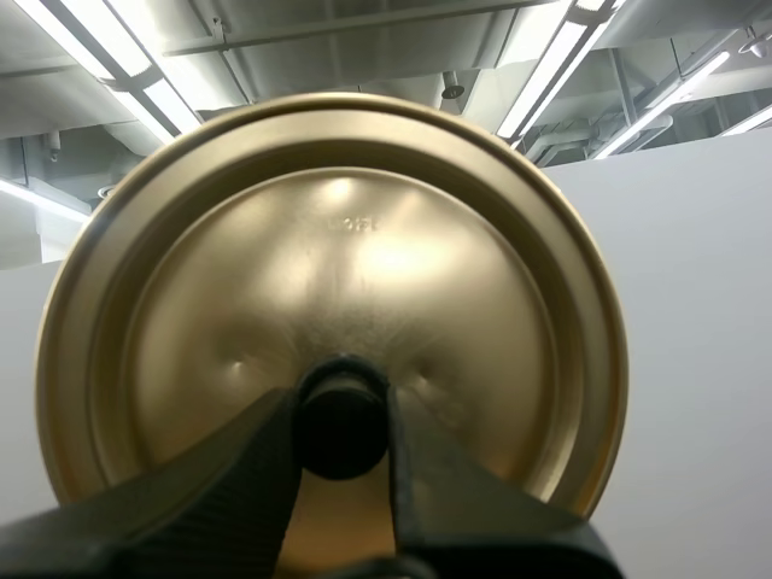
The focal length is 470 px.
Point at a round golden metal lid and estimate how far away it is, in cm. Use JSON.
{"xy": [311, 228], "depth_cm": 13.8}
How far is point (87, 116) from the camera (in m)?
2.335
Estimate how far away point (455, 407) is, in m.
0.142
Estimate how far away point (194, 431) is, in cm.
13.8
